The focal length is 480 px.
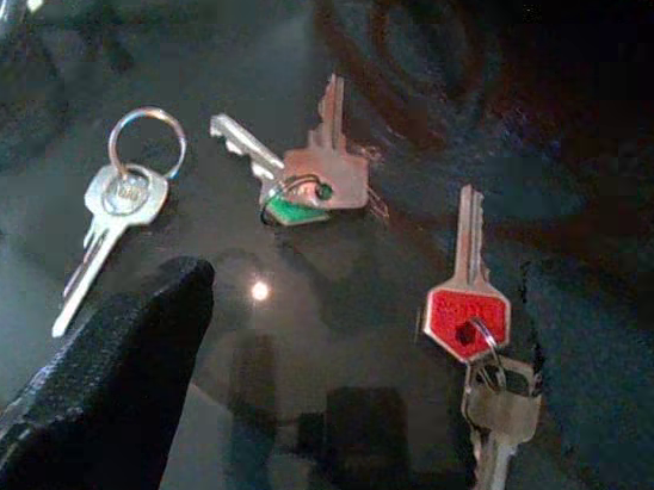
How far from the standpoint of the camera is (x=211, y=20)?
6.92 inches

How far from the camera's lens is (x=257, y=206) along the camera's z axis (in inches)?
5.73

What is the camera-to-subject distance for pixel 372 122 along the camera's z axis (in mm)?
154

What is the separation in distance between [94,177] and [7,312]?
0.154ft

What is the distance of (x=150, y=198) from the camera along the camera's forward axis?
0.143 metres

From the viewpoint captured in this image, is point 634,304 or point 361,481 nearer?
point 634,304

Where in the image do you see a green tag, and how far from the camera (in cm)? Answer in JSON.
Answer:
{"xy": [295, 210], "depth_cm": 13.7}

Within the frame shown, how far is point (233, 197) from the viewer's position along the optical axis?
147 mm

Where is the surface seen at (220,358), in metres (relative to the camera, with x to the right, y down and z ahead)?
(-0.028, 0.030, 0.130)

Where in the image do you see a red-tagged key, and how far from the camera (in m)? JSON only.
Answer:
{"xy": [466, 304], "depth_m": 0.122}

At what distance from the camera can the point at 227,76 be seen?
0.537 feet

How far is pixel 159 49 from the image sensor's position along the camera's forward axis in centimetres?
17.2

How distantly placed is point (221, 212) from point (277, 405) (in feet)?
0.191

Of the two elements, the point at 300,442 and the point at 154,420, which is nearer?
the point at 154,420

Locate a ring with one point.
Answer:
(112, 137)

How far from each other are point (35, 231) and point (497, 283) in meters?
0.138

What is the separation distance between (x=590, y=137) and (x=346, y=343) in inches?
3.86

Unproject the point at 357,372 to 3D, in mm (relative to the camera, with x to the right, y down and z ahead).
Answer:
(8, 33, 127)

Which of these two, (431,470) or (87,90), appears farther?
(87,90)

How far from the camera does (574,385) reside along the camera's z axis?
0.081 meters
